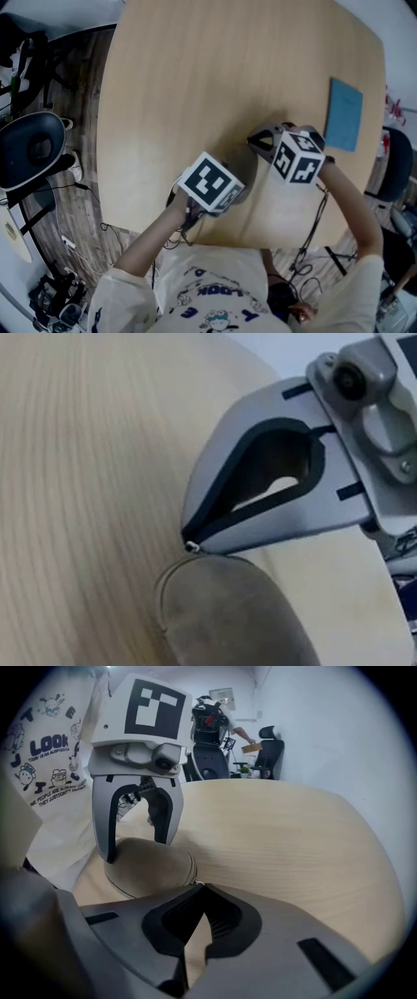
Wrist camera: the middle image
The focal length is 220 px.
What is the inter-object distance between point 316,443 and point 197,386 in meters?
0.26

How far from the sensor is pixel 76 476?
158 millimetres

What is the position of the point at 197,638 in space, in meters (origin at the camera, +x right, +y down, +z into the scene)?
(-0.007, 0.059, 0.084)

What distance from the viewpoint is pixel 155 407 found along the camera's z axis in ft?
0.81

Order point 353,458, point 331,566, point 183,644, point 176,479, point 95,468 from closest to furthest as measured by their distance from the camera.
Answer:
point 183,644 → point 353,458 → point 95,468 → point 176,479 → point 331,566

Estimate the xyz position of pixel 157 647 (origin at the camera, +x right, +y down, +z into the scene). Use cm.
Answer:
(-3.5, 8.5, 11.4)

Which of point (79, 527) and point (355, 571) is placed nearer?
point (79, 527)

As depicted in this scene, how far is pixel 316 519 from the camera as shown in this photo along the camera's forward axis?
0.362 feet

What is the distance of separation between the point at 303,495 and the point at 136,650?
129mm

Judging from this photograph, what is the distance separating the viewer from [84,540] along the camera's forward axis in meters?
0.13

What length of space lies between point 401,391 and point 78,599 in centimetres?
19.5

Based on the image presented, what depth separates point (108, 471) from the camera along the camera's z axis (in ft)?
0.56

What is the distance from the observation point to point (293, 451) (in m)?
0.14

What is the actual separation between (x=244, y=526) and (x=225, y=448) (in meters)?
0.05

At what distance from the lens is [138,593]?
0.428 feet

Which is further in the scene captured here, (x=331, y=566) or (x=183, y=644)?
(x=331, y=566)

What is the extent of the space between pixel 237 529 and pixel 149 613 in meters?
0.07

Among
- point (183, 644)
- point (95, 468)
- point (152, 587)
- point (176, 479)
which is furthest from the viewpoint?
point (176, 479)

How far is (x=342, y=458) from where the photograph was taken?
0.11m

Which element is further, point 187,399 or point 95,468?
point 187,399

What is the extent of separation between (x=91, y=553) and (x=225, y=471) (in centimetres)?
9.4

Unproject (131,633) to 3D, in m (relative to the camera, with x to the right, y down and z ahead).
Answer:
(-0.049, 0.073, 0.113)

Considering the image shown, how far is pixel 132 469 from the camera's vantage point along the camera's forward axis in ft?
0.61
